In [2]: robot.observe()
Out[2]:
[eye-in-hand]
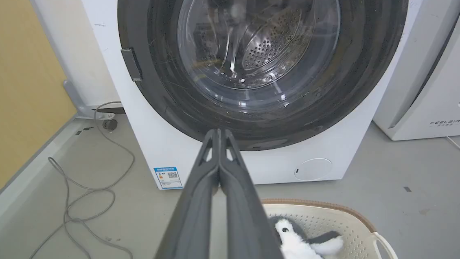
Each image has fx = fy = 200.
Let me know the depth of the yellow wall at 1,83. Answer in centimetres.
63.2cm.

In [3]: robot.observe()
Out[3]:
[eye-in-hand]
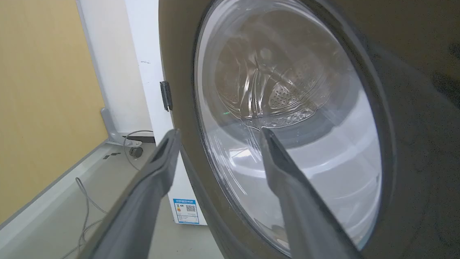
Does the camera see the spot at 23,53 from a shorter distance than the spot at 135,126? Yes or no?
Yes.

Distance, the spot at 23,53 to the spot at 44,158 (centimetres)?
40.0cm.

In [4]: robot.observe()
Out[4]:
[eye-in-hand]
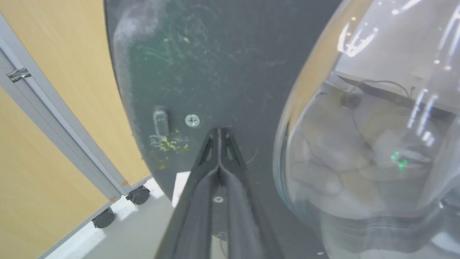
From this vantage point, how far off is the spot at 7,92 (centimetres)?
29.2cm.

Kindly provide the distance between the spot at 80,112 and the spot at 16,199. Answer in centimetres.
21.8cm.

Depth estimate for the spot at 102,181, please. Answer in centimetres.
45.3cm.

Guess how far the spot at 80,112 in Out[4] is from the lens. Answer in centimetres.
35.6cm.

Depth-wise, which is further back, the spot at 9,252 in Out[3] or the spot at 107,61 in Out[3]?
The spot at 107,61 in Out[3].

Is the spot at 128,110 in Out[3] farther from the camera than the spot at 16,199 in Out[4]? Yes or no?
Yes.

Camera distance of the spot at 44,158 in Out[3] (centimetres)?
74.3cm.

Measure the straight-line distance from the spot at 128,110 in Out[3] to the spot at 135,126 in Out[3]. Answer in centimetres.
9.9cm.

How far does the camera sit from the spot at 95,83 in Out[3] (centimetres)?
95.5cm.

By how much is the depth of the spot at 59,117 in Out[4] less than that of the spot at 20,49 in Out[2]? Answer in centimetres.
35.7cm.

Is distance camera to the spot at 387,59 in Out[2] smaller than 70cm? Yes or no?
Yes.

